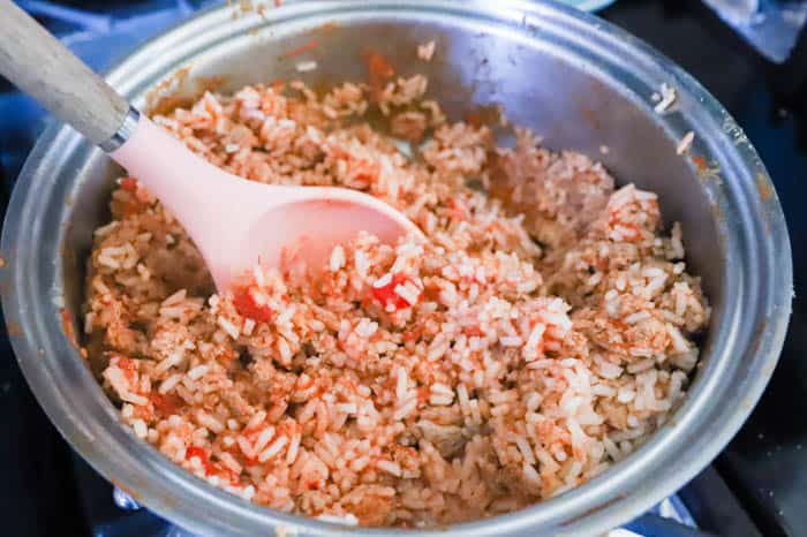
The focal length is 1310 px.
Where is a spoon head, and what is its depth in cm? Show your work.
Position in the image: (310, 233)
Opposite edges: (209, 263), (402, 214)
Size in pixels = √((402 − 209)² + (263 − 214)²) = 199 px
Real size ≈ 7.0 cm
Distance from the camera = focal length × real size / size in pixels = 1310 × 7.0 / 199 = 46.1 cm
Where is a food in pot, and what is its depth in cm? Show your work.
Position in the image: (399, 322)
Opposite edges: (90, 308), (703, 326)
Size in pixels = √((703 − 90)² + (326 − 308)²) = 613 px
Real size ≈ 20.8 cm
Distance from the camera = focal length × real size / size in pixels = 1310 × 20.8 / 613 = 44.5 cm
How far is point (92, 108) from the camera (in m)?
0.404
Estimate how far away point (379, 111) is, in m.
0.530
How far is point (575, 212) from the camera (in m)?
0.501
